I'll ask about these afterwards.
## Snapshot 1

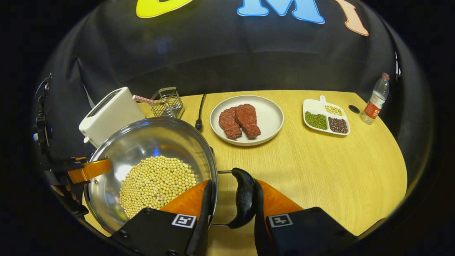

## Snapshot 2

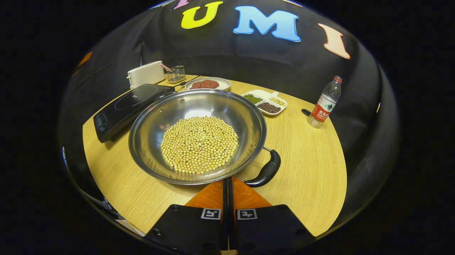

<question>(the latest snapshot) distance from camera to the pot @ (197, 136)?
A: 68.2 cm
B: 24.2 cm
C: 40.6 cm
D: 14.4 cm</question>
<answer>B</answer>
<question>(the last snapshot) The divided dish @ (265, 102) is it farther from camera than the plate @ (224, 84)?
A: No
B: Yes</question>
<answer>A</answer>
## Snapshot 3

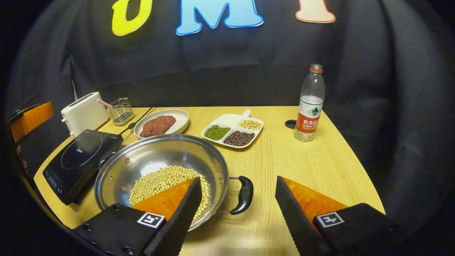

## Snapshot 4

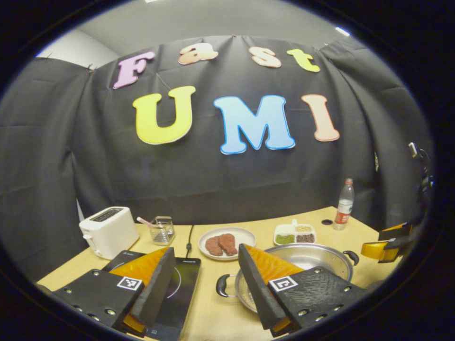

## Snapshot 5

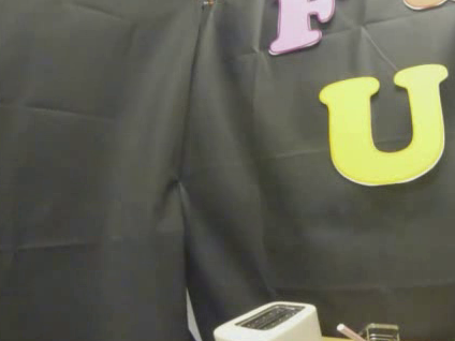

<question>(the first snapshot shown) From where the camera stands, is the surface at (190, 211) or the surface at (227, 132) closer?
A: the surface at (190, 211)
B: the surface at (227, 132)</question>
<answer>A</answer>
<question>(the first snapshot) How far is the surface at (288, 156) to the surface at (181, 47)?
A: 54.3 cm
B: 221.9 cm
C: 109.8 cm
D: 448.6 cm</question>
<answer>A</answer>
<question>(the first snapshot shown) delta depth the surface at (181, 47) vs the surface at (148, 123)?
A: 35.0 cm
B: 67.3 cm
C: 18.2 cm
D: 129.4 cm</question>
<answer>C</answer>
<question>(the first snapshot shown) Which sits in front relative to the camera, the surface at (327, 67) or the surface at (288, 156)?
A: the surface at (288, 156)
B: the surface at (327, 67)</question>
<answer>A</answer>
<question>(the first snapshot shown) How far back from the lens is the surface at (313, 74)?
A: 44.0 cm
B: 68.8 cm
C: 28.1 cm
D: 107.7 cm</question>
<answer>A</answer>
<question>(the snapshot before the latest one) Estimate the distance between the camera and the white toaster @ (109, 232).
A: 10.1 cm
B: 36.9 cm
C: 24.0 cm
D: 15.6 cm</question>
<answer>B</answer>
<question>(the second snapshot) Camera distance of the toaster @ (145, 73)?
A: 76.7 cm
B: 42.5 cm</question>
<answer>B</answer>
